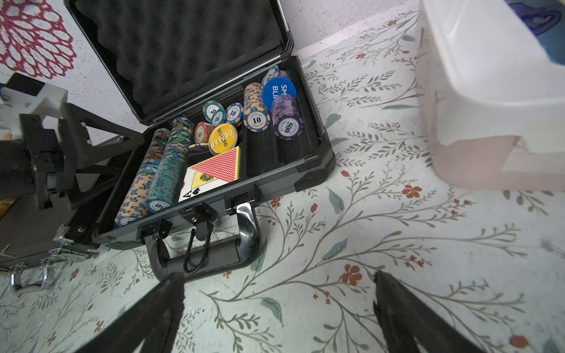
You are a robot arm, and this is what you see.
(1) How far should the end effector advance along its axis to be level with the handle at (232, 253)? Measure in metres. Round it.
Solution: 0.08
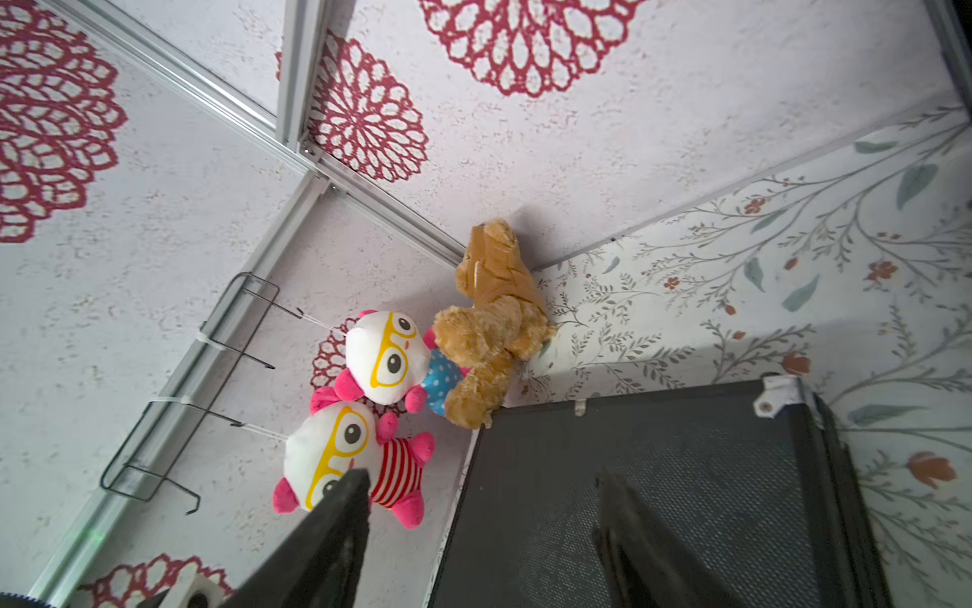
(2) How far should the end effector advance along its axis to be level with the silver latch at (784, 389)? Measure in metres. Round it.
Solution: 0.08
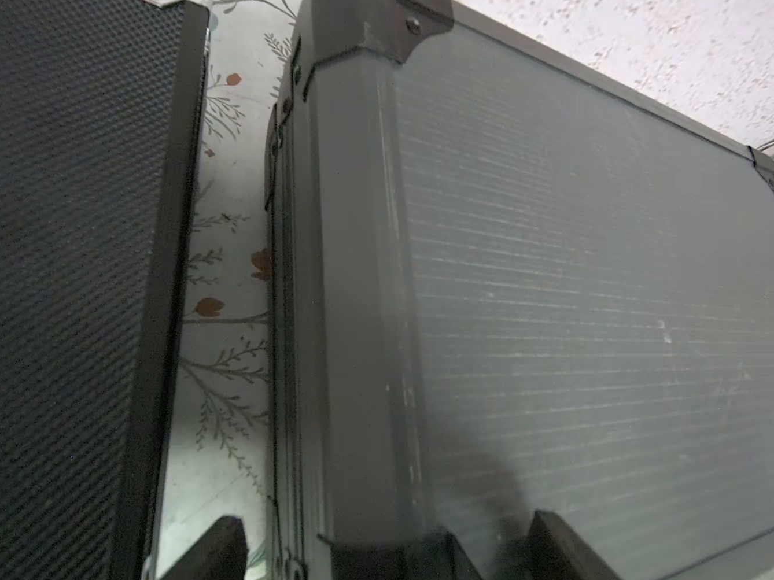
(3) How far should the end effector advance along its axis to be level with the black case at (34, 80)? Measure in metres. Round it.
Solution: 0.06
